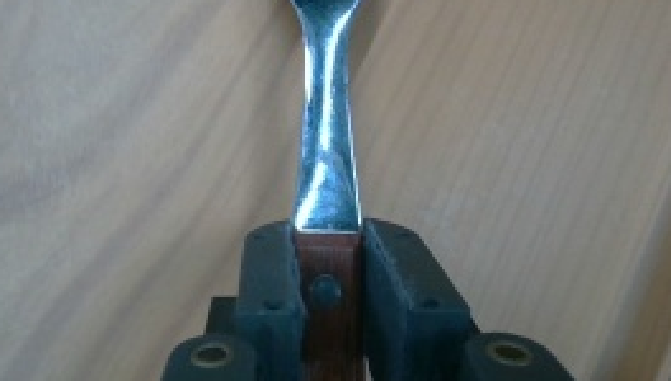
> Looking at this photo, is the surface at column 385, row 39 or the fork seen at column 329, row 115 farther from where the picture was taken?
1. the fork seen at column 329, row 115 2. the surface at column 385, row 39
2
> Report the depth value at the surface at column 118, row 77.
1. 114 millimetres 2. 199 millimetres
1
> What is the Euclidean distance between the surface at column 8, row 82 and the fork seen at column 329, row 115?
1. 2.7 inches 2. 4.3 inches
1
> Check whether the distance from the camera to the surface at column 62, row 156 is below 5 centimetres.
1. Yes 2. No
2
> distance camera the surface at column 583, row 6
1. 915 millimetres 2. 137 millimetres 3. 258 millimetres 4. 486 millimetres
2
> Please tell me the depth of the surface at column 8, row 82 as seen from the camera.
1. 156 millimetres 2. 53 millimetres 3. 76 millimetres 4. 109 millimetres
4
